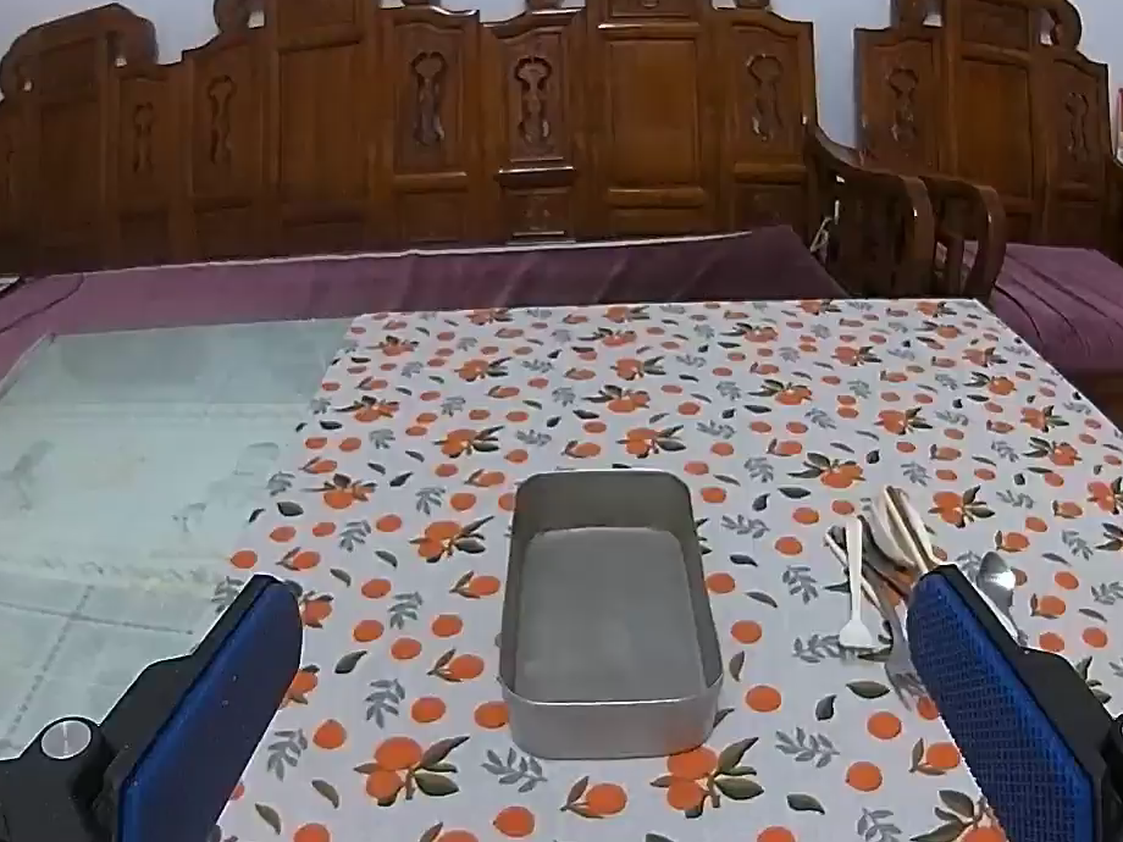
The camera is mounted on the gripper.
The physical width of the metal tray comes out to fourteen centimetres.
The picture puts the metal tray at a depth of forty-five centimetres.
